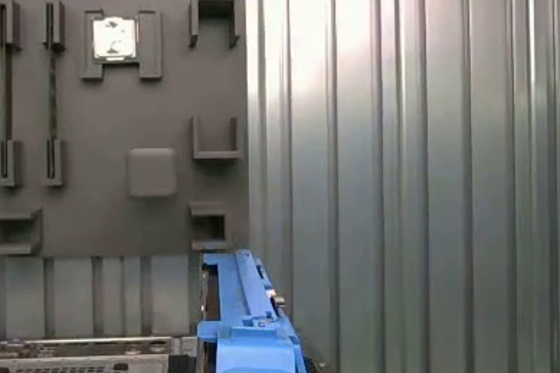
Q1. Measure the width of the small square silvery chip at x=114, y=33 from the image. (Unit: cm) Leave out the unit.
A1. 3.5

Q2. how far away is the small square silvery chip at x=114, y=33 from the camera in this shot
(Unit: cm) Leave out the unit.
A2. 45.1

